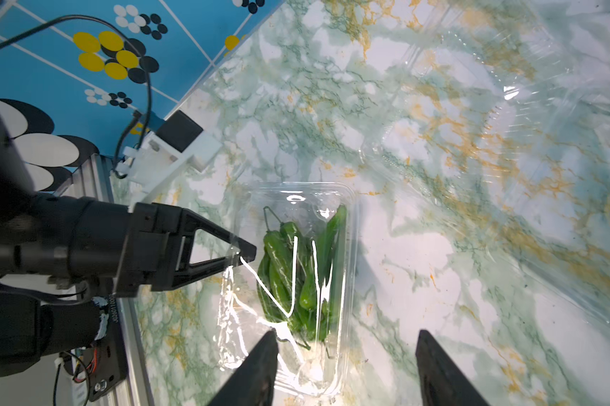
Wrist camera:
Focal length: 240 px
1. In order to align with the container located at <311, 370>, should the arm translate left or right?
Left
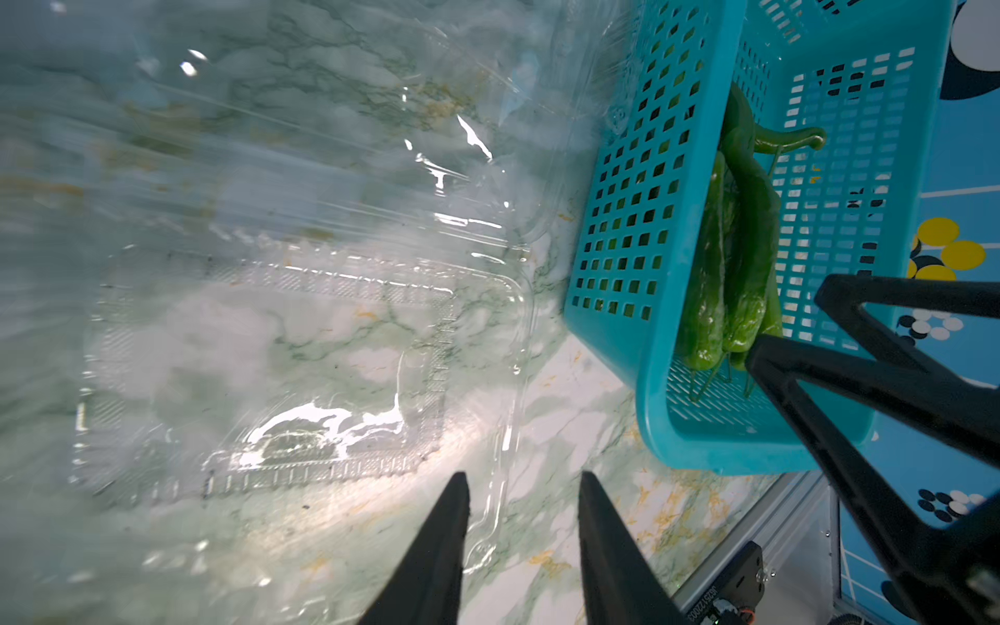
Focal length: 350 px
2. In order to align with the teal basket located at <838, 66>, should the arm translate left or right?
Right
